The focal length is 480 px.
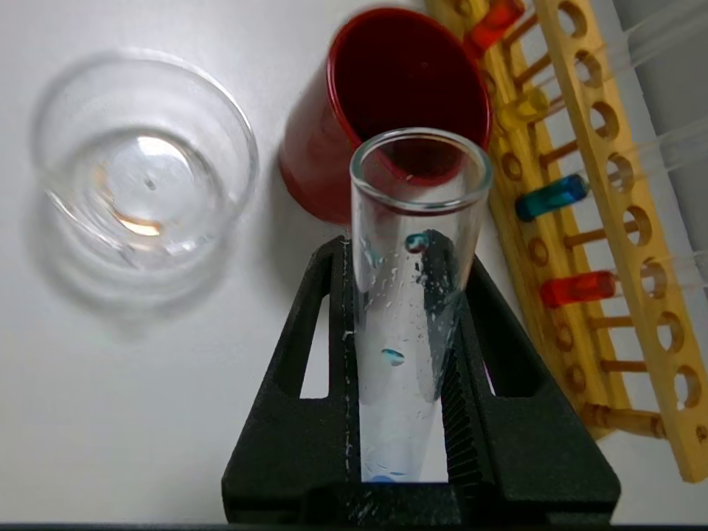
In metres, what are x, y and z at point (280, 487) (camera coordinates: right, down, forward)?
(-0.015, 0.047, 0.100)

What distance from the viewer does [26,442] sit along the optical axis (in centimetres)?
19.4

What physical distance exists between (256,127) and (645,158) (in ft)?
1.143

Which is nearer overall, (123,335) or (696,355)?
(123,335)

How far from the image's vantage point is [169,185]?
0.240m

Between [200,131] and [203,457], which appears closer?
[203,457]

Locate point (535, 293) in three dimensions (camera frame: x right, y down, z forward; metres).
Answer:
(0.119, 0.019, 0.315)

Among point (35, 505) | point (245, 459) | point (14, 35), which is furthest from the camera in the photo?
point (14, 35)

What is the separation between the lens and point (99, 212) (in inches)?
8.80

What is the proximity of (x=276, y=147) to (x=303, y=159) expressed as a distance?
0.152ft

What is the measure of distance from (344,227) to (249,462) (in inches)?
7.32

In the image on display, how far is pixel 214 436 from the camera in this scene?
227 mm

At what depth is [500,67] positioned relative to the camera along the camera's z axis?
33.7 cm

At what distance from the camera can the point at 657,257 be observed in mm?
258

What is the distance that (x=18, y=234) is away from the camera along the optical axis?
208mm

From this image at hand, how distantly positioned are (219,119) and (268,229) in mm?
64

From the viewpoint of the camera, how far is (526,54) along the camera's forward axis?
359 millimetres

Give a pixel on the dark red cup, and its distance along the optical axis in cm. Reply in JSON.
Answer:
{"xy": [384, 96], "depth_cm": 24.8}
